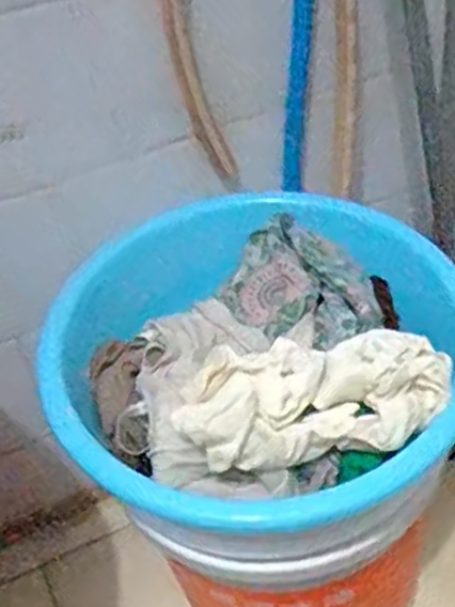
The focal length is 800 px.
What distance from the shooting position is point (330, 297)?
2.098 feet

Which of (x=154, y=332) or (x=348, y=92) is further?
(x=348, y=92)

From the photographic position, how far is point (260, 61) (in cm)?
77.8

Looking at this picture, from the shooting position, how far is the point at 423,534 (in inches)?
36.04

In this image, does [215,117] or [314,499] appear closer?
[314,499]

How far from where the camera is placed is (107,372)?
2.121ft

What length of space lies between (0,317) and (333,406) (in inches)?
16.34

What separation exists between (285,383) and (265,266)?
119 millimetres

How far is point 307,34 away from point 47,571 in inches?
26.72

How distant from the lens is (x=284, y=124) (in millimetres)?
816

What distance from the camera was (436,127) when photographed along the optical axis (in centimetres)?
82.7

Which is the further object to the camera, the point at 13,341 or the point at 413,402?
the point at 13,341

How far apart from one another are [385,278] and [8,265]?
0.376 meters

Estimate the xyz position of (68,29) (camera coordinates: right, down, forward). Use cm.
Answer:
(-13.0, -22.6, 72.3)

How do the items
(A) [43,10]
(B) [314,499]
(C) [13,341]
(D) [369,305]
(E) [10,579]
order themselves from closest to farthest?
(B) [314,499] < (D) [369,305] < (A) [43,10] < (C) [13,341] < (E) [10,579]

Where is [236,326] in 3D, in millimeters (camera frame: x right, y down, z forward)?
(8, 19, 629)

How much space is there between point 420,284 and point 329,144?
0.683 ft

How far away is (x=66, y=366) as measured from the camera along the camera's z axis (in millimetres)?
628

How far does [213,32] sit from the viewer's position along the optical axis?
0.748 m

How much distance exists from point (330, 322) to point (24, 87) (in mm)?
336

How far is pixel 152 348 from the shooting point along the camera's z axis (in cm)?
64.3

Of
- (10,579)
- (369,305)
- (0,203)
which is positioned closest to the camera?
(369,305)

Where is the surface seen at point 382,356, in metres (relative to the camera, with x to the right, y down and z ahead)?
(0.110, 0.038, 0.562)
